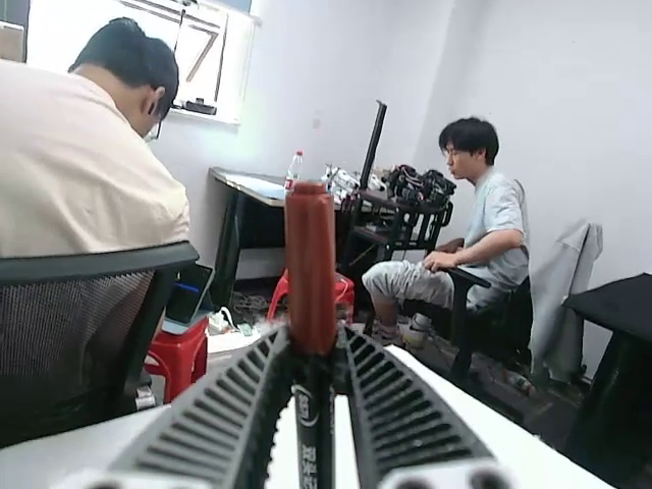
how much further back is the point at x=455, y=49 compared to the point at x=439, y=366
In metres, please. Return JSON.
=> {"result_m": 0.75}
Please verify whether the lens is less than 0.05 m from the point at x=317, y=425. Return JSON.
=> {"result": false}
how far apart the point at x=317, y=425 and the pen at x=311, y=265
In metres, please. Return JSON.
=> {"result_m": 0.05}
